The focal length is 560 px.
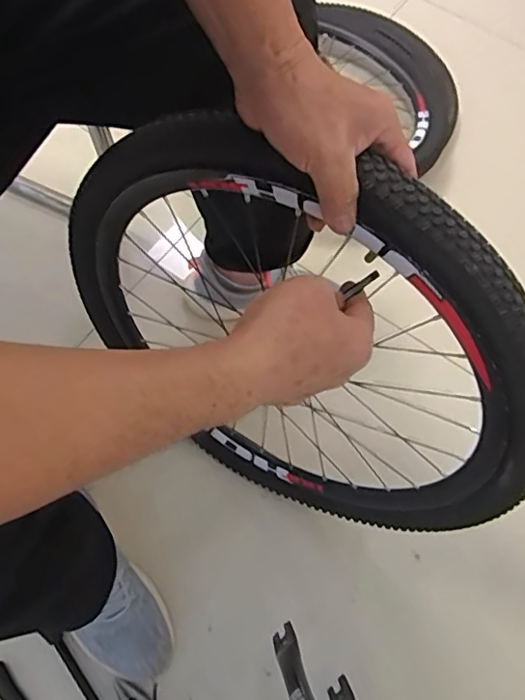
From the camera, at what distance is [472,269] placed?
0.384 meters

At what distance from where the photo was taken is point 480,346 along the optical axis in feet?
1.382

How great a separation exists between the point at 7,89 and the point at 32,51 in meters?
0.040

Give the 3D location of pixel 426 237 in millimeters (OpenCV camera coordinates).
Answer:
(109, -76, 378)

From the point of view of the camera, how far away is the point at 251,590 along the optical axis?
0.740 meters

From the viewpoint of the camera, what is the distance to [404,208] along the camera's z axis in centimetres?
38.0

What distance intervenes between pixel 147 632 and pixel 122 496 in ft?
0.556

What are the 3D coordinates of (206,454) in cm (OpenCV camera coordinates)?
(-8.1, 14.8, 79.6)

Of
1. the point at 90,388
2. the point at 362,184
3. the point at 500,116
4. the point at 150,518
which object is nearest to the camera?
the point at 90,388

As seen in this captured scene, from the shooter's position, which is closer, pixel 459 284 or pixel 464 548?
pixel 459 284

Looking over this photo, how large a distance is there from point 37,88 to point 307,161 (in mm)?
271

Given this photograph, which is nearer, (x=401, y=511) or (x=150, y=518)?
(x=401, y=511)

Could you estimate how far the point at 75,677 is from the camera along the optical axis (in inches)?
26.05

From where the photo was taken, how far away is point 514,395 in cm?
43.2

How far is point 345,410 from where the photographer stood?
60.2cm

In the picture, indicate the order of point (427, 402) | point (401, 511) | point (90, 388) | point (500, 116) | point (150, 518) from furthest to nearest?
1. point (500, 116)
2. point (150, 518)
3. point (401, 511)
4. point (427, 402)
5. point (90, 388)

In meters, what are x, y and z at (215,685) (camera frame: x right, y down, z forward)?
(-0.058, 0.405, 0.684)

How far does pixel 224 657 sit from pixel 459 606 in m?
0.316

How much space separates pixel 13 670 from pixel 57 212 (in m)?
0.684

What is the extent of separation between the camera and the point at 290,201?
16.55 inches

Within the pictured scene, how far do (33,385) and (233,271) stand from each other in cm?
57.1

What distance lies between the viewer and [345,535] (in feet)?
2.574

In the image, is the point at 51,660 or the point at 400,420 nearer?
the point at 400,420
